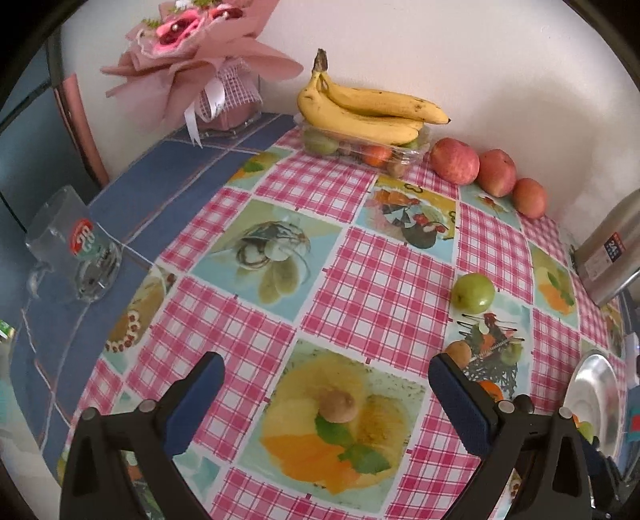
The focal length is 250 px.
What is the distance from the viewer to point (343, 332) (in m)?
0.200

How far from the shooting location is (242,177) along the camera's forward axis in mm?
294

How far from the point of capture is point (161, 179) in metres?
0.298

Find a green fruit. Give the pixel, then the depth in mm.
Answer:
(473, 293), 191 mm

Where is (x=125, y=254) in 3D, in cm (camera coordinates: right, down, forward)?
(-24.4, -3.4, 22.6)

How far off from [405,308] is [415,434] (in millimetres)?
113

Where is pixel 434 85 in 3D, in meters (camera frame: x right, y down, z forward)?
(0.176, -0.315, 0.270)

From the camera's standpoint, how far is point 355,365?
0.186 m

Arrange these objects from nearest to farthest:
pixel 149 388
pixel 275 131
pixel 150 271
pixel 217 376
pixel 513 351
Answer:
pixel 217 376 → pixel 149 388 → pixel 513 351 → pixel 150 271 → pixel 275 131

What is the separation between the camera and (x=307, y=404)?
169mm

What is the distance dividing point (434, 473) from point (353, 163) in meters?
0.377

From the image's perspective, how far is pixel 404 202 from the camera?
283 millimetres

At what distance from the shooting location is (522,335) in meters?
0.204

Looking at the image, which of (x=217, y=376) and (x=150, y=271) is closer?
(x=217, y=376)

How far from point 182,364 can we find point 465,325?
262 millimetres

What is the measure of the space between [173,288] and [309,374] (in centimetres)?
15.4

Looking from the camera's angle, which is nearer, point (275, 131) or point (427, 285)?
point (427, 285)

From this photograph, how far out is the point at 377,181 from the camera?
0.304 meters

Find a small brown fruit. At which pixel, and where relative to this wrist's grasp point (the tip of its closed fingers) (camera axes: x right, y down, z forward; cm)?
(338, 405), offset (1.0, 4.9, 2.1)
